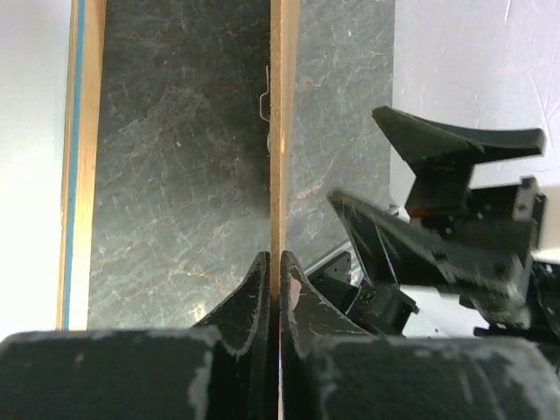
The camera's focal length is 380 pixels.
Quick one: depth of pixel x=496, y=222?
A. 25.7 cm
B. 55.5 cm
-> A
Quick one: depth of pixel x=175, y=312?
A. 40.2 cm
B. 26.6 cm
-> A
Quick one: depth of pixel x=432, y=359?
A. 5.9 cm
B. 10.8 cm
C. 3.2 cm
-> C
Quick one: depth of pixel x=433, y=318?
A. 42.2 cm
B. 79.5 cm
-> B
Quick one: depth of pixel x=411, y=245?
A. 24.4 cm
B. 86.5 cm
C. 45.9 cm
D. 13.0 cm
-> A
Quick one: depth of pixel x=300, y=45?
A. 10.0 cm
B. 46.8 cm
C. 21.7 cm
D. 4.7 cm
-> B
